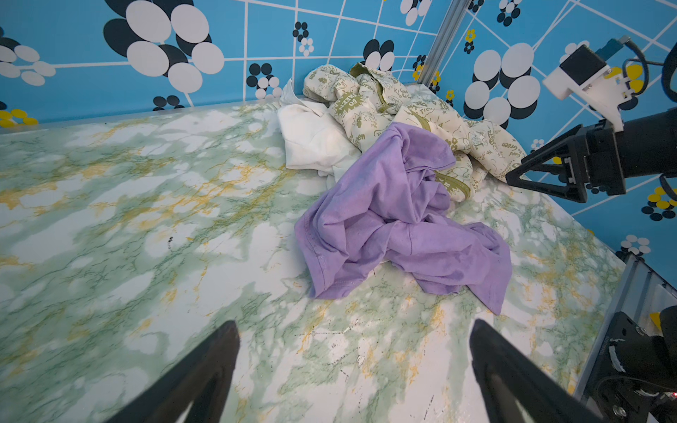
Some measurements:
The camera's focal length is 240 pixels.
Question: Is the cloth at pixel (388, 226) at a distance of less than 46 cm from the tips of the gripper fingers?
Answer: yes

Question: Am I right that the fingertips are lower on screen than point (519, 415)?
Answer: no

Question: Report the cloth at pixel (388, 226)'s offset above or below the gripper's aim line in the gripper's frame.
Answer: down 9.8 cm

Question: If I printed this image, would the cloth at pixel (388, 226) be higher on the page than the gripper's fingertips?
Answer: yes

